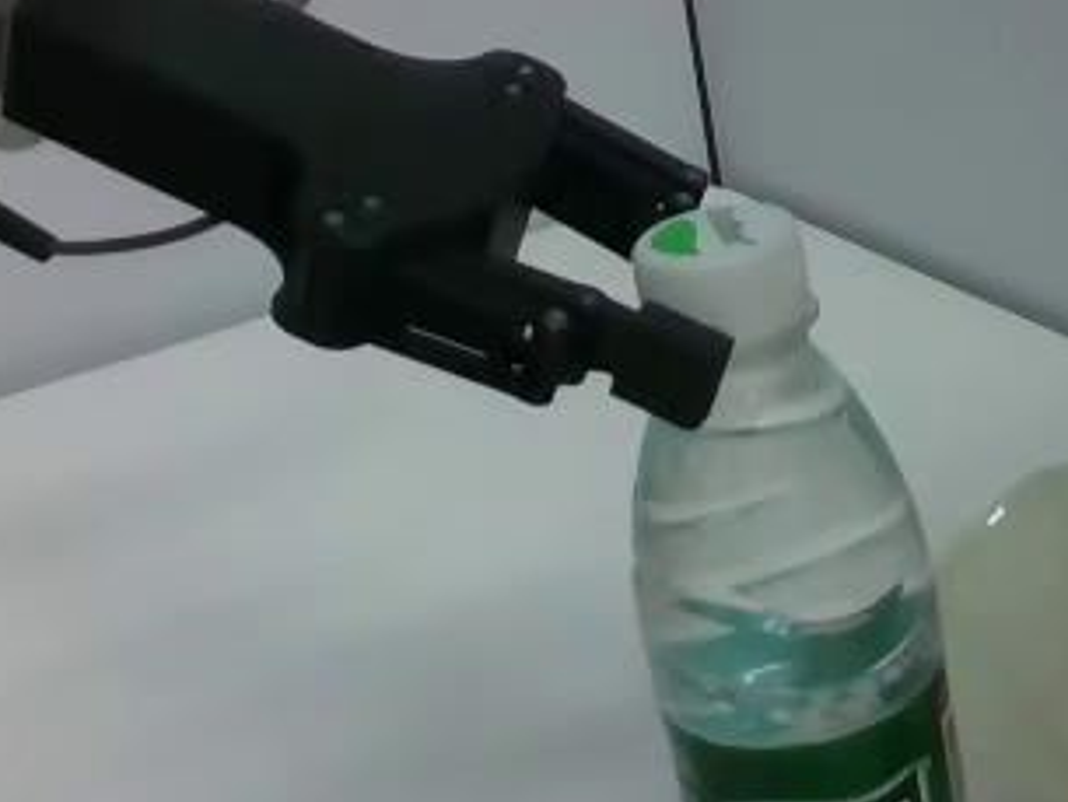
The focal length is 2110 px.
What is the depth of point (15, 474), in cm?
80.8
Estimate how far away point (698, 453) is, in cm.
41.0
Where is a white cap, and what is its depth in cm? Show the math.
Location: (719, 267)
Edge pixels: (638, 288), (803, 255)
Size in the image = √((803 - 638)² + (288 - 255)²) = 168 px
Physical size ≈ 3.2 cm
Distance from the camera = focal length × physical size / size in the image = 2110 × 3.2 / 168 = 40.2 cm
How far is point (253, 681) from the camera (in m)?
0.648
